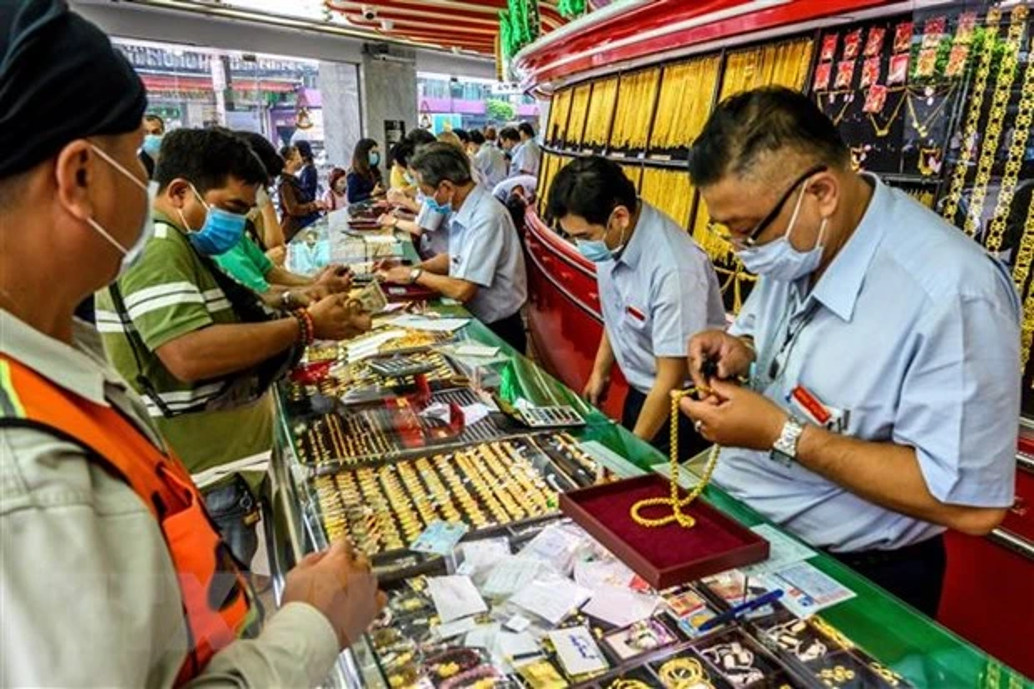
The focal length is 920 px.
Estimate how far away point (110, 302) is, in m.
1.754
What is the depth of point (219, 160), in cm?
189.8
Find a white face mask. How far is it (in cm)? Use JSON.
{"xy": [147, 219], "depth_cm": 104.2}
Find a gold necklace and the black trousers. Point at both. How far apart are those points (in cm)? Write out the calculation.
Gold necklace: at (971, 119), depth ≈ 210.8 cm
Black trousers: at (906, 571), depth ≈ 149.2 cm
Difference across the image ≈ 97.5 cm
Depth difference = 210.8 - 149.2 = 61.6 cm
Straight-line distance = √(difference across the image² + depth difference²) = √(97.5² + 61.6²) = 115.3 cm
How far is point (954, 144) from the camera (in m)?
2.157
